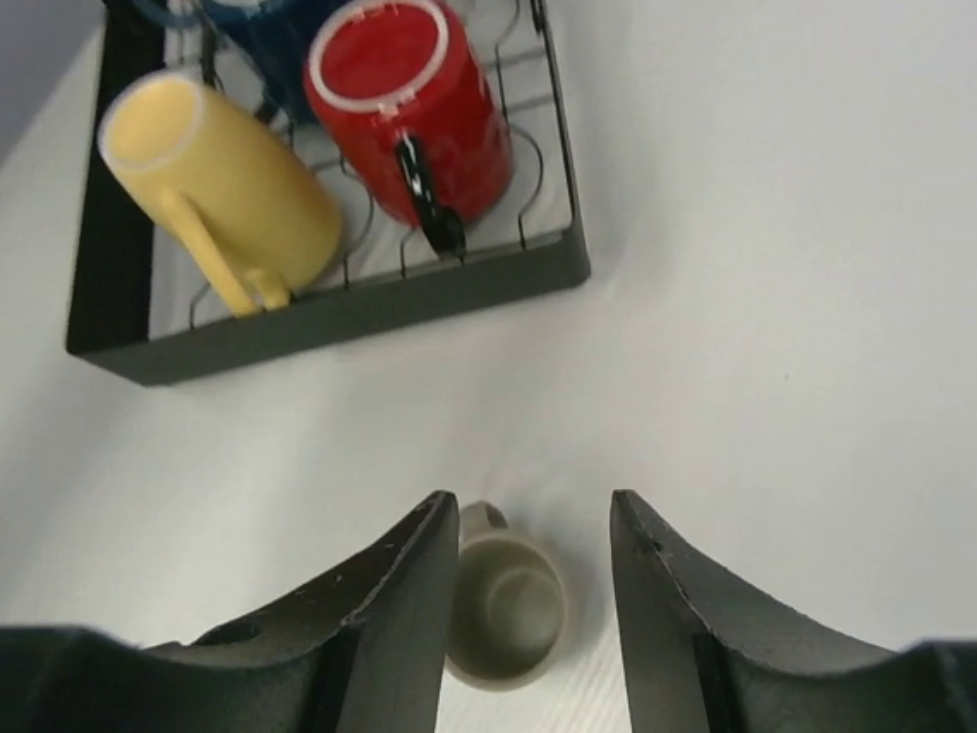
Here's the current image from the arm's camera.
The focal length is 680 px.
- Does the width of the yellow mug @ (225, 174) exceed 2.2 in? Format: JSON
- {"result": true}
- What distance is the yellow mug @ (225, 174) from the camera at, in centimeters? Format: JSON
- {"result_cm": 32.0}
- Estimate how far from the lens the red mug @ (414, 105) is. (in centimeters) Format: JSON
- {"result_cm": 30.8}
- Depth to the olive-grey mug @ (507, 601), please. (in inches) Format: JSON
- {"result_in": 13.1}
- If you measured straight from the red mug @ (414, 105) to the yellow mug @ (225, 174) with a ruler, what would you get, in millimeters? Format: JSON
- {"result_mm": 98}
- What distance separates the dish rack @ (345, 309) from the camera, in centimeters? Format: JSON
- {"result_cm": 35.0}
